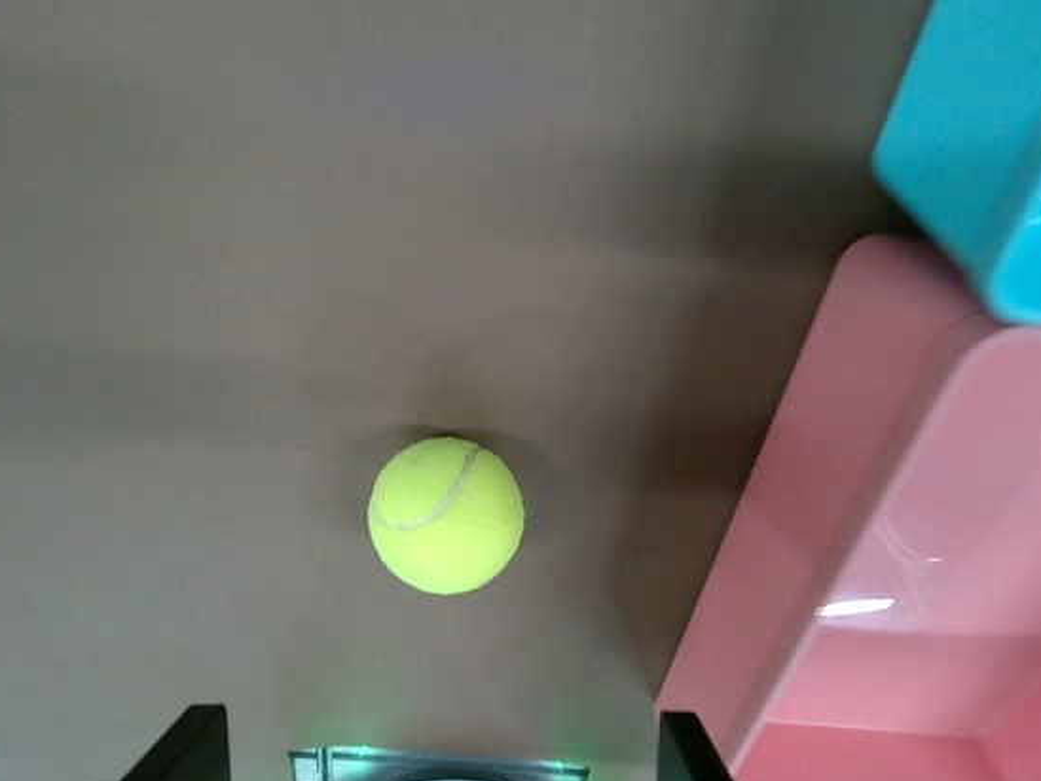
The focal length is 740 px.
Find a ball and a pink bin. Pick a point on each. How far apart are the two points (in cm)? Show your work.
Ball: at (444, 512), depth: about 28.5 cm
Pink bin: at (920, 501), depth: about 34.9 cm
Offset in the image plane: about 22.3 cm
Depth offset = 34.9 - 28.5 = 6.4 cm
Distance = sqrt(offset in the image plane^2 + depth offset^2) = sqrt(22.3^2 + 6.4^2) = 23.2 cm
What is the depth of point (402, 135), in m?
0.25
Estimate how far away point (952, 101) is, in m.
0.21
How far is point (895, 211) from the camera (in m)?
0.27
